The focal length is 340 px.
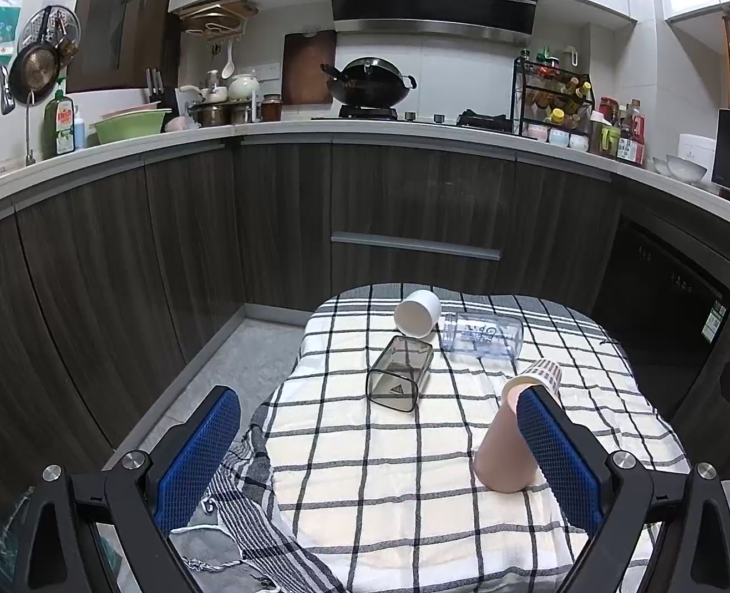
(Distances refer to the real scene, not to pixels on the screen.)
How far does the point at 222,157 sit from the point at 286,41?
839 millimetres

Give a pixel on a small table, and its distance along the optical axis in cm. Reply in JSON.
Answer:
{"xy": [326, 315], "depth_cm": 61.0}

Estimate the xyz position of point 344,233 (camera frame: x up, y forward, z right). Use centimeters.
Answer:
(21.8, 117.2, -7.1)

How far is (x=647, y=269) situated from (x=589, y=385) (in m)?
0.57

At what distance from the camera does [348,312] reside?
0.62 meters

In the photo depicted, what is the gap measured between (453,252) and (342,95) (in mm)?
740

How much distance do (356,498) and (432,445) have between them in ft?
0.37

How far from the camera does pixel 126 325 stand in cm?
72.7

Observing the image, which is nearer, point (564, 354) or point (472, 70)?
point (564, 354)

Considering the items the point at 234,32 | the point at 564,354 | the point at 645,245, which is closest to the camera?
the point at 564,354

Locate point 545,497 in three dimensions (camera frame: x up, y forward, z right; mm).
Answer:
(-218, 283, 192)

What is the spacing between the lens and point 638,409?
0.38 meters

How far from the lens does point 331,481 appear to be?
12.46 inches

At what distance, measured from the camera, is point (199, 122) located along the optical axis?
55.26 inches

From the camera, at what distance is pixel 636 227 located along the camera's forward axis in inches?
30.78

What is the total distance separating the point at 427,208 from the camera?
1.07 meters

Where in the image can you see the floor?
(227, 381)

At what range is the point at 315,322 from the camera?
1.944ft

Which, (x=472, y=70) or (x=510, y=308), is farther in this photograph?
(x=472, y=70)
